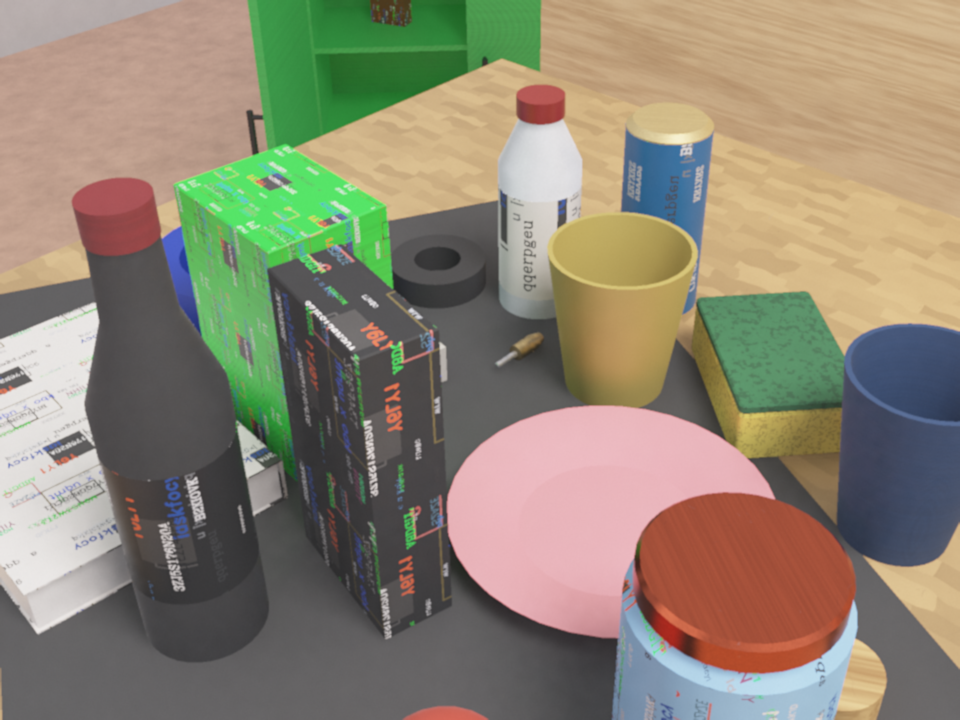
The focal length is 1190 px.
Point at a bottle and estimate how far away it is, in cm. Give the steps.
Position in the image: (535, 199)
Opposite edges: (540, 84), (540, 318)
Size in pixels = 318 - 84 = 234 px
Physical size ≈ 15.2 cm
Depth = focal length × physical size / size in pixels = 1190 × 15.2 / 234 = 77.3 cm
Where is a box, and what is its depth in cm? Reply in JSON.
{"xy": [366, 433], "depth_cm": 49.0}
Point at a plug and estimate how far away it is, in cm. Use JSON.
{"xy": [522, 348], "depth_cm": 74.1}
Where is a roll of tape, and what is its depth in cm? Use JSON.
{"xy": [438, 284], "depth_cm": 78.4}
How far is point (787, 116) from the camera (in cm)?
102.9
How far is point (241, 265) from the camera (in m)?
0.60
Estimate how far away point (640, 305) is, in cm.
64.7
